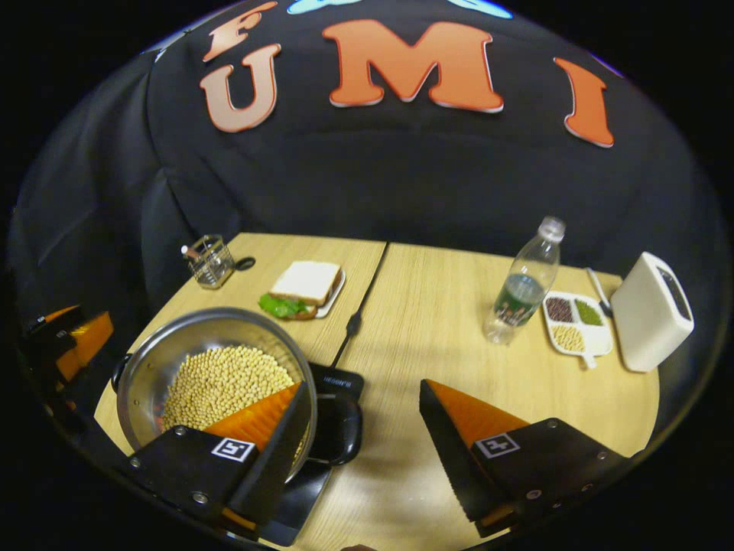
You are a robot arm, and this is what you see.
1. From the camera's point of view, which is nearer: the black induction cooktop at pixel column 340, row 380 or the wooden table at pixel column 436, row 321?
the black induction cooktop
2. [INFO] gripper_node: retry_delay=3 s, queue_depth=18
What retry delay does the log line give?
The retry delay is 3 s.
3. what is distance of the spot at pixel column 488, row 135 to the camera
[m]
0.327 m
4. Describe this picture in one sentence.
A two-fingered gripper reaches over a light wooden table holding a metal pot of yellowish beans, a sandwich, a plastic bottle, a divided dish and a white appliance, with large letters on a dark curtain behind.
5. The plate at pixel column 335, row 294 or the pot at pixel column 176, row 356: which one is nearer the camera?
the pot
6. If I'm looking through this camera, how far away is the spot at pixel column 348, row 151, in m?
0.425 m
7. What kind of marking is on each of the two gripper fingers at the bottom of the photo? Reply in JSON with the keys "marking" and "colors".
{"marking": "square fiducial tag", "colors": ["black", "white"]}
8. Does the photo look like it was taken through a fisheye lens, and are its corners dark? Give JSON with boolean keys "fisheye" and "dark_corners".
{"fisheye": true, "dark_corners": true}
